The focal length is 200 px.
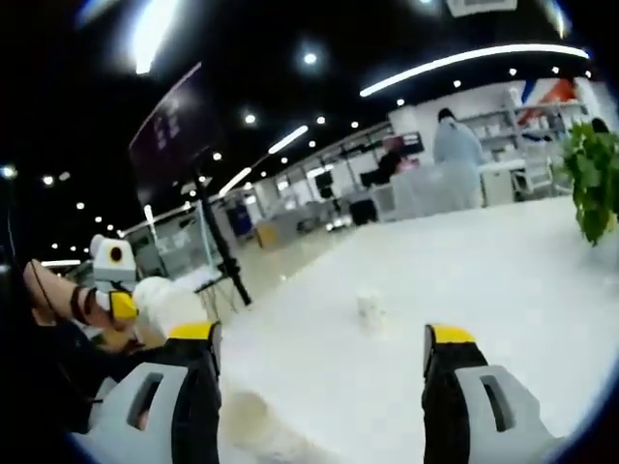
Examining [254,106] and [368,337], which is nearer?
[368,337]

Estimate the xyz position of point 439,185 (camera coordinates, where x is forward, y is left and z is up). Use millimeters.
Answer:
(919, -622, 261)

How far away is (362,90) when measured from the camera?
2.982m

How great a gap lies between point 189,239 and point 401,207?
574.6cm

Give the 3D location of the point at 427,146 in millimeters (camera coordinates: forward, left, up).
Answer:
(3964, -2492, 2055)

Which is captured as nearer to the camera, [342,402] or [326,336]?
[342,402]

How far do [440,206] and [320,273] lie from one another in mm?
715

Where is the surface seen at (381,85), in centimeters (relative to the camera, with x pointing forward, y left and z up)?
(270.6, -104.7, 255.4)

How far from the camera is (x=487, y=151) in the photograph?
301.0cm

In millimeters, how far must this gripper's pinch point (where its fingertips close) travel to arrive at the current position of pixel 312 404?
224

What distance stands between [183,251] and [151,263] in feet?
3.468

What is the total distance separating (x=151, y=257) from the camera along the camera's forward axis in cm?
418.8

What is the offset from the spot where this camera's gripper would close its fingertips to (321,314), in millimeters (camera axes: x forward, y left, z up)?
(355, 7, -141)

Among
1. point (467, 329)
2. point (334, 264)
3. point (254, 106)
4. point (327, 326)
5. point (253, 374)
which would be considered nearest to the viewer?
point (467, 329)

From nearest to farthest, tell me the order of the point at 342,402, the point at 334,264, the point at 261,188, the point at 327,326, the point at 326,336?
the point at 342,402 → the point at 326,336 → the point at 327,326 → the point at 334,264 → the point at 261,188

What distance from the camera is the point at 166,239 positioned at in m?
4.551

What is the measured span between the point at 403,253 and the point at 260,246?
502.4 cm

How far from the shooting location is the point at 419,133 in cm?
250.2

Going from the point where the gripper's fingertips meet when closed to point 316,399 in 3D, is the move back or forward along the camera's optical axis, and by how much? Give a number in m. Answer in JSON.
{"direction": "forward", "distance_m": 0.111}

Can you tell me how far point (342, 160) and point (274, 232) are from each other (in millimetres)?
2734

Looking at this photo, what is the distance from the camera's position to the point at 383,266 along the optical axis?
62.8 cm

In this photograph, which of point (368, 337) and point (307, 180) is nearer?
point (368, 337)

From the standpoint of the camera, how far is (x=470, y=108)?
294.8cm

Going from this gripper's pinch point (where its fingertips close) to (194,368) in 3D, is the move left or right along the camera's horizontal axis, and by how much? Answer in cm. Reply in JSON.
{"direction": "left", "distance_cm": 6.2}

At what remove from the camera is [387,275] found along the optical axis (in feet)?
1.835

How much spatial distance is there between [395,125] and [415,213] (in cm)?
444.7

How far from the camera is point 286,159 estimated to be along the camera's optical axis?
5282 millimetres
